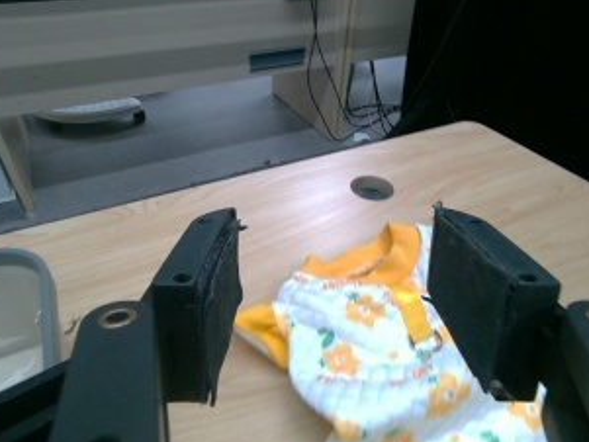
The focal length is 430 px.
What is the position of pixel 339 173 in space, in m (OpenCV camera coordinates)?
(0.053, -0.057, 0.506)

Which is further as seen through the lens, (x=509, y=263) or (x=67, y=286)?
(x=67, y=286)

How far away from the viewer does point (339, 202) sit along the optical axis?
0.462 meters

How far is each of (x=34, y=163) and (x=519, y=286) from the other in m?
1.776

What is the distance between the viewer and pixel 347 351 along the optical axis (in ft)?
0.956

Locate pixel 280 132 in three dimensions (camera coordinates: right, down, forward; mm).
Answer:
(-58, -375, 1787)

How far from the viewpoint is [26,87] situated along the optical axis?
114.2 centimetres

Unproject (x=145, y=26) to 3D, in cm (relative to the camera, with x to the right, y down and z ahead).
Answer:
(-42.1, -55.1, 118.9)

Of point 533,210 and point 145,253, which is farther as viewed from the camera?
point 533,210

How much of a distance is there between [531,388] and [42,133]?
1972 millimetres

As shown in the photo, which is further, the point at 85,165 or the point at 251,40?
the point at 85,165

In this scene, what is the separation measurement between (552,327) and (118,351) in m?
0.069

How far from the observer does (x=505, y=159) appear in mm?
548

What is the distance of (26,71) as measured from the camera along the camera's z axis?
3.673 ft

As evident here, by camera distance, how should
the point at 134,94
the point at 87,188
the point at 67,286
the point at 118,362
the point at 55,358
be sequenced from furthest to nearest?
the point at 87,188, the point at 134,94, the point at 67,286, the point at 55,358, the point at 118,362

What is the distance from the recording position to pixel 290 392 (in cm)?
29.1

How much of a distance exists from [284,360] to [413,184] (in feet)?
0.923

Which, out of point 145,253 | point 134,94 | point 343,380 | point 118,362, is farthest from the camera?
point 134,94

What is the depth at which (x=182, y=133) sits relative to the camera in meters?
1.739

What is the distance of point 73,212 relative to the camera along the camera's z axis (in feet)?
4.369

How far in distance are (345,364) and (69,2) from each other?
47.04 inches

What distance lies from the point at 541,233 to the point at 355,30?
1.301 metres

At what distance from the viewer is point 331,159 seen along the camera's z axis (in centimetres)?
52.9
